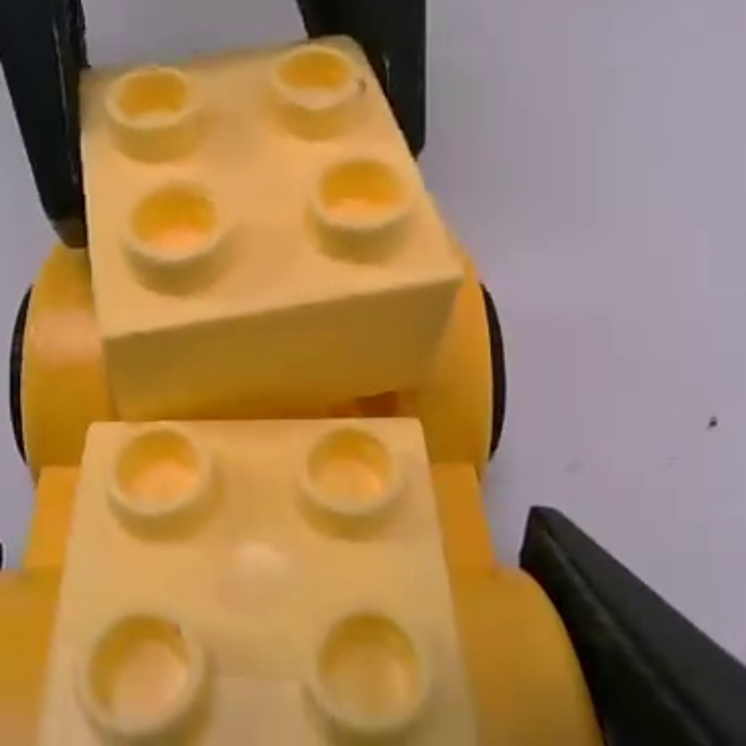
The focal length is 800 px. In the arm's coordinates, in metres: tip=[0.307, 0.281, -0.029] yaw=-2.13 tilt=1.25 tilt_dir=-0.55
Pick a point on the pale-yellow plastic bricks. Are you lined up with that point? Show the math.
Pale-yellow plastic bricks: pixel (260, 574)
Spot straight below the gripper: (263, 560)
Gap right in the picture ≈ 0.000 m
Gap up in the picture ≈ -0.014 m
Picture right, in the arm's axes = (cos(yaw), sin(yaw)) = (cos(-2.13), sin(-2.13)) = (-0.531, -0.848)
Picture up, in the arm's axes = (-sin(yaw), cos(yaw)) = (0.848, -0.531)
Move = gap right × picture right + gap up × picture up = 0.000 × (-0.531, -0.848) + (-0.014) × (0.848, -0.531) = (-0.012, 0.007) m
Target = tip + move = (0.307, 0.281) + (-0.012, 0.007) = (0.295, 0.288) m
Distance to move = √((-0.012)² + 0.007²) = 0.014 m
Lined up (within 0.02 m)? 0.014 < 0.02, so yes
